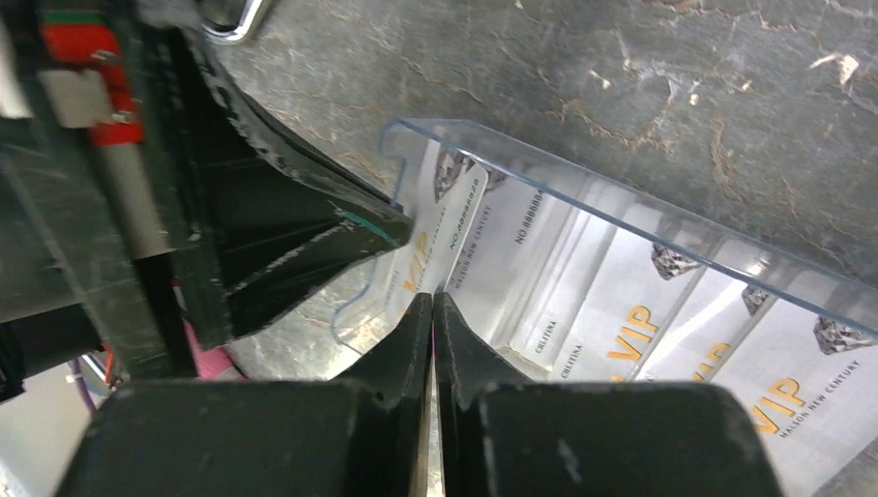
left/right distance from the fingertips to the white credit card @ 796,373
In cm, please.
It comes to 13.1 cm right.
